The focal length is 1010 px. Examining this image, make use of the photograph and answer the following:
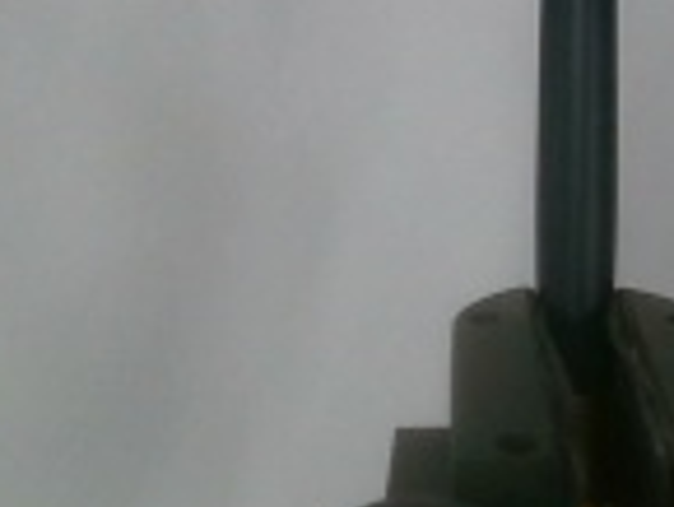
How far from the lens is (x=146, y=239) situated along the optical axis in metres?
0.18

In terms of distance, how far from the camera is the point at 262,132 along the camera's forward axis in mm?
182

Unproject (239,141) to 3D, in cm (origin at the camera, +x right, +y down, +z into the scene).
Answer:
(-1.6, -1.9, 18.2)

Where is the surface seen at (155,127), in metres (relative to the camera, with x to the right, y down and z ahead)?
(-0.031, -0.022, 0.183)

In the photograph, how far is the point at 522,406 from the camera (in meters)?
0.08

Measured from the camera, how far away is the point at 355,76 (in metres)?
0.18

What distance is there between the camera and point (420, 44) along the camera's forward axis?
0.18m

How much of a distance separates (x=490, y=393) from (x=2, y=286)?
12.1 centimetres

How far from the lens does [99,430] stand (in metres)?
0.18

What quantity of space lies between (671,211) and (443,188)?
1.63 inches

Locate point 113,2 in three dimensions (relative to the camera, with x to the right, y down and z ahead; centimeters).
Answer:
(-3.8, -4.3, 18.5)

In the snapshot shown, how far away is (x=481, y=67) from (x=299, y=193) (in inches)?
1.55

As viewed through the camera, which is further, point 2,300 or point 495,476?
point 2,300

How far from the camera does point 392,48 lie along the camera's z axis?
18.2cm

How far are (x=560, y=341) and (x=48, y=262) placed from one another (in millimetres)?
114

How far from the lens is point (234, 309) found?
180mm

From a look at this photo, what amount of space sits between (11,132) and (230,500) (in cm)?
7.4

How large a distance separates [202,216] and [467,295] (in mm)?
48

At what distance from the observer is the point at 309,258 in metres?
0.18

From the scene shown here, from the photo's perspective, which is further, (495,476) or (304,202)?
(304,202)
